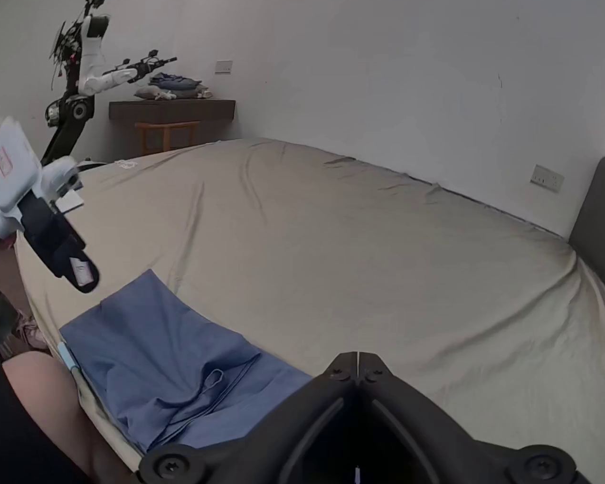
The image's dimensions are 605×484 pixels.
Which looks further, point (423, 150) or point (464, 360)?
point (423, 150)

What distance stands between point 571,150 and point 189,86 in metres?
2.373

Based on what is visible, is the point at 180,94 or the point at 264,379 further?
the point at 180,94

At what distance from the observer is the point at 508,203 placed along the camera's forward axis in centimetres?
109.3

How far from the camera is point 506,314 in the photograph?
0.410m

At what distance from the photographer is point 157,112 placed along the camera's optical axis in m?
1.378

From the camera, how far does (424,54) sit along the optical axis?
1057mm

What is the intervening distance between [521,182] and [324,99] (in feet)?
3.886

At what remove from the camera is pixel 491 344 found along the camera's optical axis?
0.344 meters

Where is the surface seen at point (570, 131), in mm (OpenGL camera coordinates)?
(1264, 566, -783)

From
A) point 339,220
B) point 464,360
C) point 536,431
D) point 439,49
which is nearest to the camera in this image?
point 536,431

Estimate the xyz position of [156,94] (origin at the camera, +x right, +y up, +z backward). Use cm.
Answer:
(-97.6, 92.0, -143.5)

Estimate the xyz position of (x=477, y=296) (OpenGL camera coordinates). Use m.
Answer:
(0.351, -0.112, -0.461)

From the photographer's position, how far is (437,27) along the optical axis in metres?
0.961

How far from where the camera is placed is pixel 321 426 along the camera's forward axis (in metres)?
0.064

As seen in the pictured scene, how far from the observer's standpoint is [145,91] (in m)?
1.543

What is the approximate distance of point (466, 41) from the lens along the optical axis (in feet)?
3.007

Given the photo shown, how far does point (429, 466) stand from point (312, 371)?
284mm

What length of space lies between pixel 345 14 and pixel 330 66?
336mm

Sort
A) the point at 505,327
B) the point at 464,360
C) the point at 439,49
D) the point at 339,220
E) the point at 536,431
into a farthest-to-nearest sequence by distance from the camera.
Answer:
1. the point at 439,49
2. the point at 339,220
3. the point at 505,327
4. the point at 464,360
5. the point at 536,431

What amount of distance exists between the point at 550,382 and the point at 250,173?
1.043 m

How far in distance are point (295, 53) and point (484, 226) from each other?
4.755 feet

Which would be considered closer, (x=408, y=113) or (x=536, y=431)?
(x=536, y=431)
